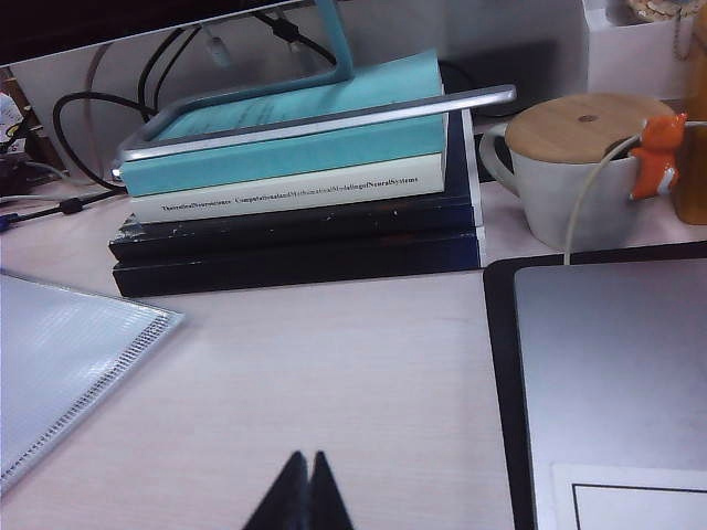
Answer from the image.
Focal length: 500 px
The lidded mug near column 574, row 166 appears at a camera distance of 29.9 centimetres.
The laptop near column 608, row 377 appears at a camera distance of 22.9 centimetres.
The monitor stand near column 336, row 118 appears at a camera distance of 36.9 centimetres.
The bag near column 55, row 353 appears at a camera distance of 36.9 centimetres.
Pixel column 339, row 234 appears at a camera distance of 36.7 centimetres.
